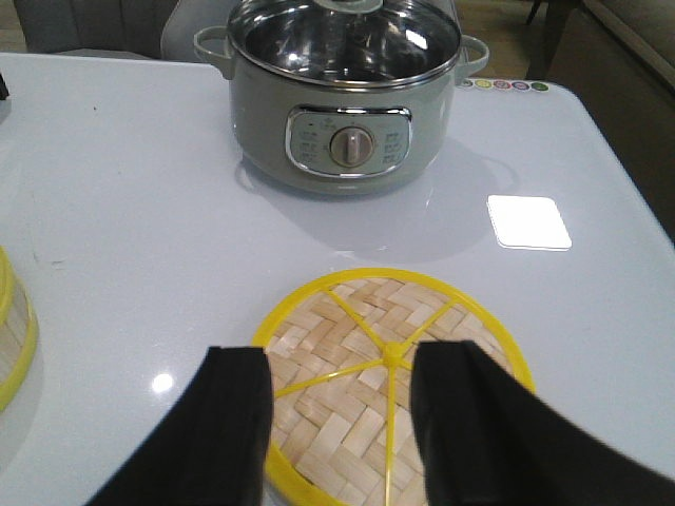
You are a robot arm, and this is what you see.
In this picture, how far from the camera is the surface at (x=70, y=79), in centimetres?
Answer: 69.8 centimetres
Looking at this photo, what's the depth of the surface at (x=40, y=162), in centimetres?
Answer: 57.4 centimetres
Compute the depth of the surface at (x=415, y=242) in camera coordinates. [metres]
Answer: 0.524 metres
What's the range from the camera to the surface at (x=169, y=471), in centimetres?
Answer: 7.6 centimetres
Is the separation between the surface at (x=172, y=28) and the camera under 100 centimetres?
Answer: Yep
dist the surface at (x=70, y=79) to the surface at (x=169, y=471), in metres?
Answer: 0.746 metres
